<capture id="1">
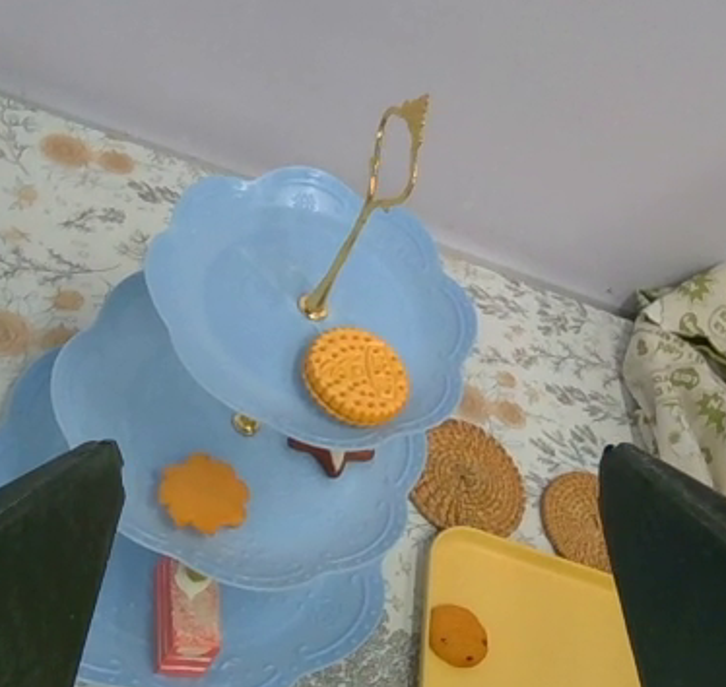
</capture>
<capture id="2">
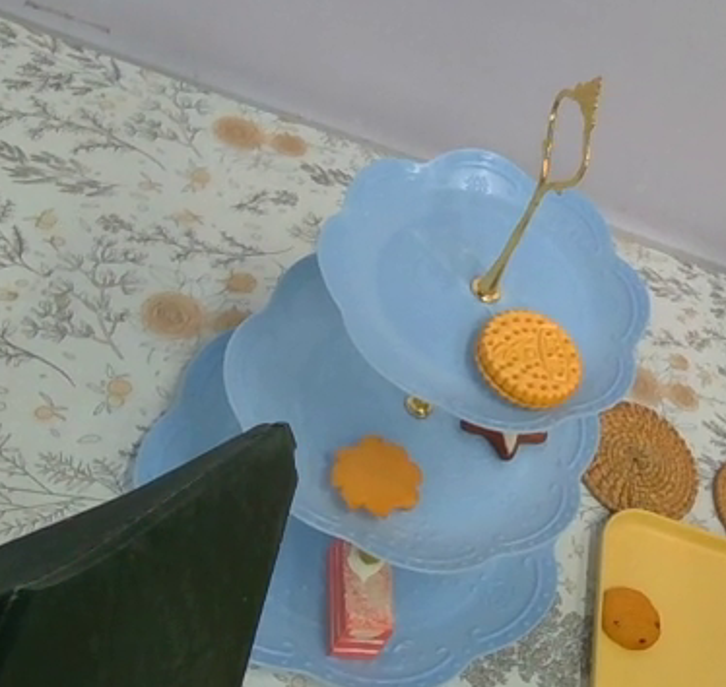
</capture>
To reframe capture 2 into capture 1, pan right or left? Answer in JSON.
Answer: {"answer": "right"}
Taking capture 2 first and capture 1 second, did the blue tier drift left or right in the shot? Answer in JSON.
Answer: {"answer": "left"}
